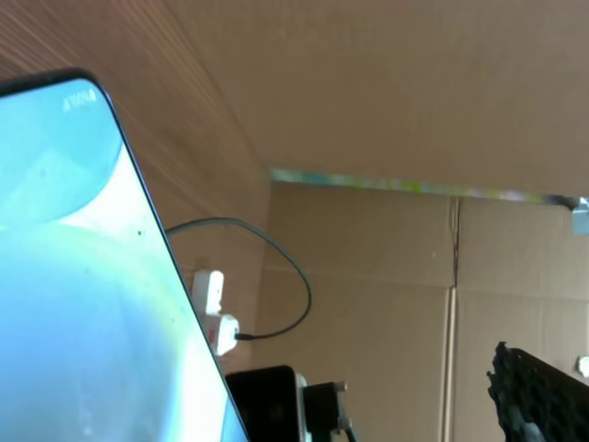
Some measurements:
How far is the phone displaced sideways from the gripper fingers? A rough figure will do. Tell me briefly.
Close to 0.04m left.
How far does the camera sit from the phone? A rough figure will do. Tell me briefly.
0.06m from the camera.
